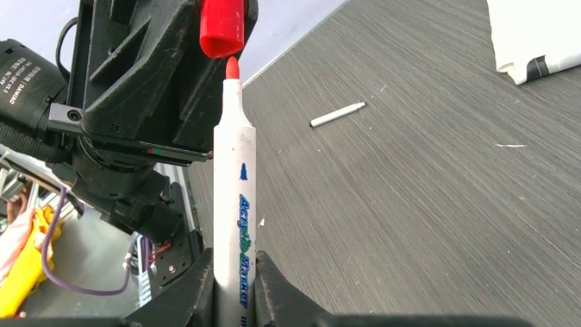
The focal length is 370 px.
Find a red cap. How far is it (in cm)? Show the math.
Position in the image: (231, 45)
Opposite edges: (200, 29), (244, 29)
Apparent size = 244 - 200 = 44 px
Physical size ≈ 1.2 cm
Depth = focal length · physical size / apparent size = 370 · 1.2 / 44 = 10.1 cm
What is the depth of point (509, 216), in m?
0.334
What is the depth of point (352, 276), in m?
0.398
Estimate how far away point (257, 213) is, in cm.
53.0
